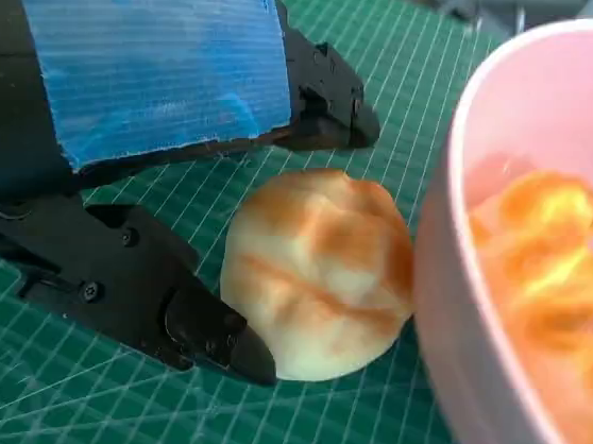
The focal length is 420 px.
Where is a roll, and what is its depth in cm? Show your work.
Pixel: (315, 271)
Edge pixels: (316, 169), (316, 380)
Span in the image = 380 - 169 = 211 px
Actual span ≈ 7.4 cm
Distance = focal length × actual span / span in the image = 420 × 7.4 / 211 = 14.7 cm
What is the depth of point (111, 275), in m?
0.078
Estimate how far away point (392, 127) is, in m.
0.240
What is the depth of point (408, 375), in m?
0.163
